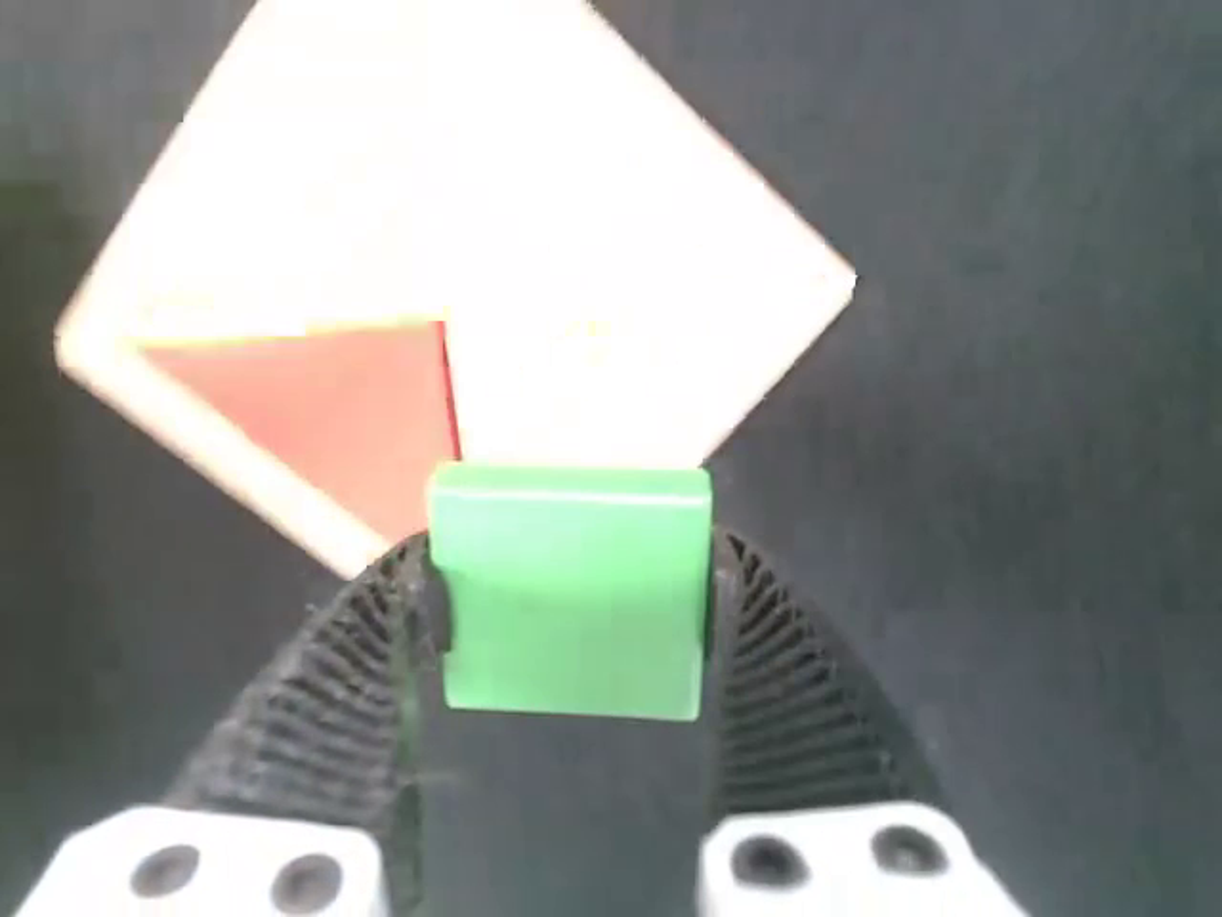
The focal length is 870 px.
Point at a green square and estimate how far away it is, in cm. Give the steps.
Position in the image: (575, 568)
Opposite edges: (563, 712), (571, 469)
Span in the image = √((571 − 563)² + (712 − 469)²) = 243 px
Real span ≈ 3.6 cm
Distance = focal length × real span / span in the image = 870 × 3.6 / 243 = 12.9 cm
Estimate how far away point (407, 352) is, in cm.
18.7
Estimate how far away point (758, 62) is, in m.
0.172
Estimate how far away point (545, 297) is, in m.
0.186
